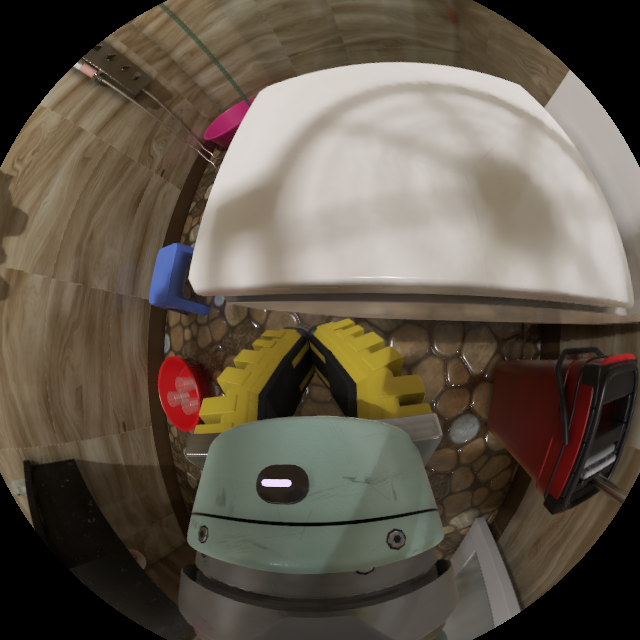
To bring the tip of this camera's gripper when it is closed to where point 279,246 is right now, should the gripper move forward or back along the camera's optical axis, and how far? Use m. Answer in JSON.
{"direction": "forward", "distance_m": 0.018}

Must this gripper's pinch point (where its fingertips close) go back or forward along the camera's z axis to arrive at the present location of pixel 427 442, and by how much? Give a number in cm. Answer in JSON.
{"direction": "back", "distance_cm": 7.0}

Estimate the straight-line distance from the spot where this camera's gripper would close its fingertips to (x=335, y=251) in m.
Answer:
0.063

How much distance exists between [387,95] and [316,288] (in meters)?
0.226

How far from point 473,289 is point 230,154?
0.260 meters

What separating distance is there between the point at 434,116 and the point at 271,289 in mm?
214

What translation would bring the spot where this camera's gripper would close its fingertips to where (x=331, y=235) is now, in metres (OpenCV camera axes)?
(0.012, -0.072, 0.008)

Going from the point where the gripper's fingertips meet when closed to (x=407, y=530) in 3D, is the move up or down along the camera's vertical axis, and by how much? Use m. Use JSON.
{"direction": "down", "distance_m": 0.016}

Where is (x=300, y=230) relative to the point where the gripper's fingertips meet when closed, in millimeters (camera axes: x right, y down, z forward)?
(-8, -79, 15)

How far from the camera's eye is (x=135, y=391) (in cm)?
65.5

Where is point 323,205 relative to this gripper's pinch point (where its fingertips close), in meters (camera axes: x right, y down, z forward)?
(0.007, -0.097, 0.012)

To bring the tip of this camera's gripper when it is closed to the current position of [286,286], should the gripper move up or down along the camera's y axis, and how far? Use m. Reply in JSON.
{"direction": "up", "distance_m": 0.042}

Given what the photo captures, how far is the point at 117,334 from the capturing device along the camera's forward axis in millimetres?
592

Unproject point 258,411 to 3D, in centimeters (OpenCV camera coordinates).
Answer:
(-2.2, 3.3, 6.9)

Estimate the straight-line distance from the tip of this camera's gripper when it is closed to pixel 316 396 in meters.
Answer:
0.518

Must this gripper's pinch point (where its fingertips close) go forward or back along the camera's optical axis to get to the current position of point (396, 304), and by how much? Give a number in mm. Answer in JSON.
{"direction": "forward", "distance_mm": 43}

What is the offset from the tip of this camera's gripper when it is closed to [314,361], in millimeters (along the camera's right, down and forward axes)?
(1, 2, 0)

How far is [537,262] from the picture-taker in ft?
0.267

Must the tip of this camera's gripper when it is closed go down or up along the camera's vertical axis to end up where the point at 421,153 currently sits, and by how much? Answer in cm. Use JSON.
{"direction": "up", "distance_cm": 14.3}

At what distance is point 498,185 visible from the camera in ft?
0.300
